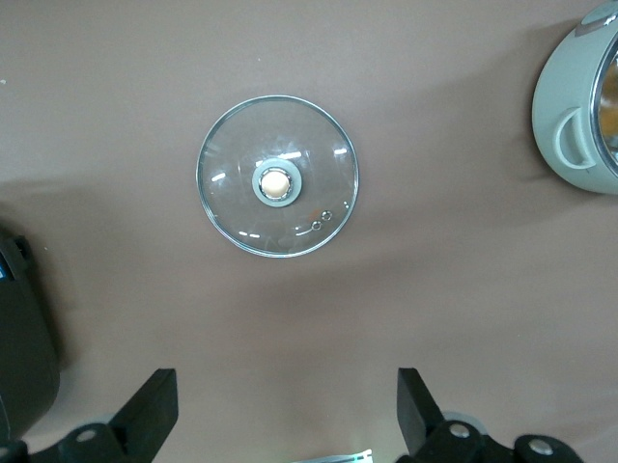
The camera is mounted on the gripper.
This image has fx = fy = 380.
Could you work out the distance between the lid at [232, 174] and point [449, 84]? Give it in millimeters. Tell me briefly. approx 343mm
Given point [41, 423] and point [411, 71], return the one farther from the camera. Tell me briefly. Probably point [41, 423].
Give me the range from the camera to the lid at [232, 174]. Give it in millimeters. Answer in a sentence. The camera is 563mm from the lid at [232, 174].
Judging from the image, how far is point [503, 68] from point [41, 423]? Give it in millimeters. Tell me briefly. Roughly 961mm in a straight line.
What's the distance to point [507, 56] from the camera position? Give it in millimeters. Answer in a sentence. I'd estimate 527mm.
